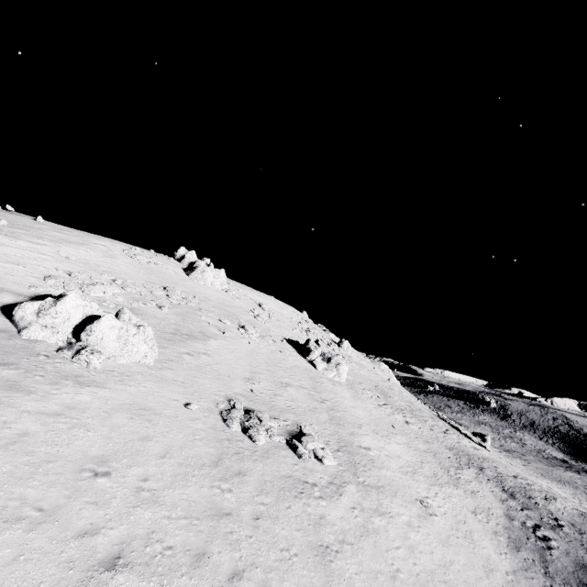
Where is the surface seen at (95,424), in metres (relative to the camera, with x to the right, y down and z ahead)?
(-7.69, 5.09, 11.42)

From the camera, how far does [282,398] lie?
2197cm

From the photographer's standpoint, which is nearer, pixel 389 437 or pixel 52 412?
pixel 52 412

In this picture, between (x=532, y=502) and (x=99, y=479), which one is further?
(x=532, y=502)

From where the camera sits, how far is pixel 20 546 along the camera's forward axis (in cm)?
686

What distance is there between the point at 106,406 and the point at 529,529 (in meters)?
25.7

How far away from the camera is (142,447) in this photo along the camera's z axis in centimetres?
1142

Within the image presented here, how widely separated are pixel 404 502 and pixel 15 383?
64.2 ft

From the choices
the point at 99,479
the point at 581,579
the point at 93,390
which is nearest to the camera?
the point at 99,479

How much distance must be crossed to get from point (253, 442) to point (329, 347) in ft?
127

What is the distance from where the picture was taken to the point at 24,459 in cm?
882

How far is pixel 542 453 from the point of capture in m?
75.4

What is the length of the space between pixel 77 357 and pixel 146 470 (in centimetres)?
733

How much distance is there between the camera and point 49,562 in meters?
6.79

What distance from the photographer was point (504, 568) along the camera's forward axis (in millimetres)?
14469

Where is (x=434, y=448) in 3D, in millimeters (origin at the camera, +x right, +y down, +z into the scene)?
(13012, 14283, 27125)

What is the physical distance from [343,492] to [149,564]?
32.1 ft

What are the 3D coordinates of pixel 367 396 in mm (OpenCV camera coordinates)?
(8600, 12019, 34188)

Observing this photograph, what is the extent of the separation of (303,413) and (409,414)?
20.0 m

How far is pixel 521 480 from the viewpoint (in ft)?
86.2

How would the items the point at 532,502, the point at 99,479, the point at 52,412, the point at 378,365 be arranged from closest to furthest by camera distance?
the point at 99,479
the point at 52,412
the point at 532,502
the point at 378,365

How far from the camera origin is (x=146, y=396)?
1453 centimetres

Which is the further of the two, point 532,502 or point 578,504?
point 578,504
